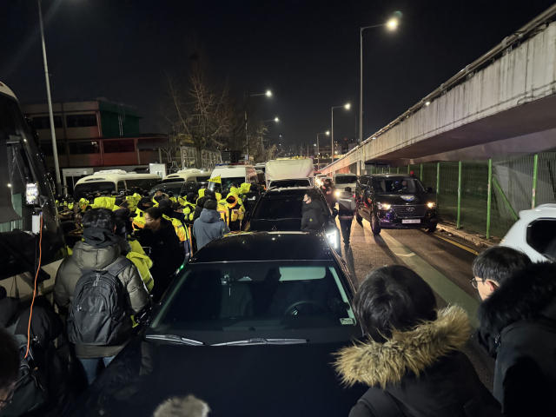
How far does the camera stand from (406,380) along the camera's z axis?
121cm

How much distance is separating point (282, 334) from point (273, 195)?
5942 mm

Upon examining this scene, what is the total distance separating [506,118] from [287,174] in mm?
8389

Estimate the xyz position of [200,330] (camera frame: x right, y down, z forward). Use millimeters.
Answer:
(-572, 899, 2621)

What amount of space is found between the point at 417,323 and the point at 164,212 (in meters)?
5.64

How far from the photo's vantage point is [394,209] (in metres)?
11.5

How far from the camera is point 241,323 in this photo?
106 inches

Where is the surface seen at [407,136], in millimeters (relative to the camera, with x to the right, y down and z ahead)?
(6971, -3847, 19109)

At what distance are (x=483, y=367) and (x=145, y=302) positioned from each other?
11.3ft

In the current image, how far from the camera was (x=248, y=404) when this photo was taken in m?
1.90

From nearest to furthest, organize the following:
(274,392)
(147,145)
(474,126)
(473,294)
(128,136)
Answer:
(274,392)
(473,294)
(474,126)
(147,145)
(128,136)

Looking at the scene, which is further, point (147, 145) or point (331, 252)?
point (147, 145)

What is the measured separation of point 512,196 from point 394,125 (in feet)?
38.0

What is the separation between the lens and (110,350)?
2.84 m

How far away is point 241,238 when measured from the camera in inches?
148

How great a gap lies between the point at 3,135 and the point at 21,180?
451 millimetres

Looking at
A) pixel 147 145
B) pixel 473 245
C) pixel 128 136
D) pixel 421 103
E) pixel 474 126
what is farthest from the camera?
pixel 128 136

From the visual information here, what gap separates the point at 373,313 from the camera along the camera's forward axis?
4.35 ft

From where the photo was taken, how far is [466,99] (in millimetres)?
11961

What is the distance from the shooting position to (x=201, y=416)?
182 centimetres

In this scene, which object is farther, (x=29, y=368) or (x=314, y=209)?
(x=314, y=209)

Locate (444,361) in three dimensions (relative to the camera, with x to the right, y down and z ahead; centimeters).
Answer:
(58, 53, 124)

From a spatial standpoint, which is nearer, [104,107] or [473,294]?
[473,294]
